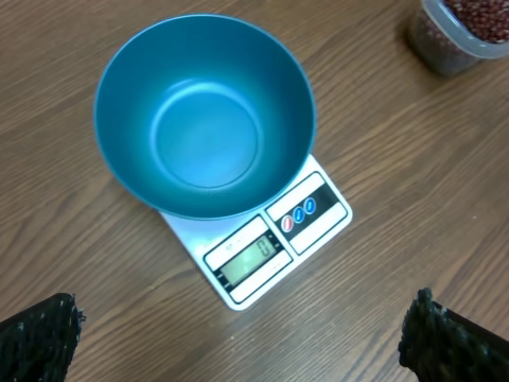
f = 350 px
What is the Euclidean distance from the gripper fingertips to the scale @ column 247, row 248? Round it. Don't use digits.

twenty-three centimetres

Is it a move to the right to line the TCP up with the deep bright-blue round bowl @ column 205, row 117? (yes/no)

no

